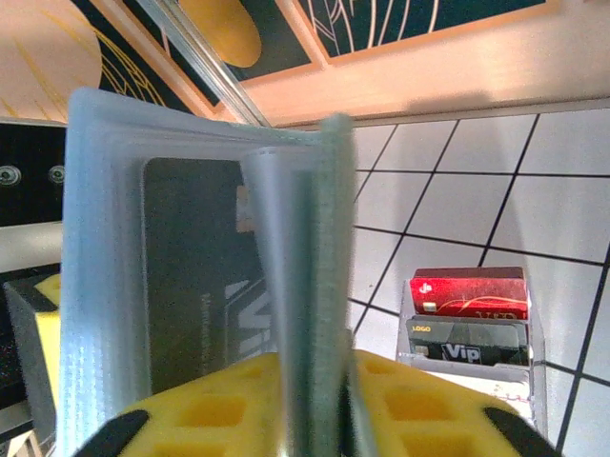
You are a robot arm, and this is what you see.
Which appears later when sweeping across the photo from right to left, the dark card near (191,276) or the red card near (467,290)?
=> The dark card
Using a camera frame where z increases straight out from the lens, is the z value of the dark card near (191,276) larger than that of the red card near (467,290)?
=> No
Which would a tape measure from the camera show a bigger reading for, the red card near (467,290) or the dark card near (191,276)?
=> The red card
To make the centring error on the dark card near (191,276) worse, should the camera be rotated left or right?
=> Right
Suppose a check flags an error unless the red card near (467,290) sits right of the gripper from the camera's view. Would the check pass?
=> Yes
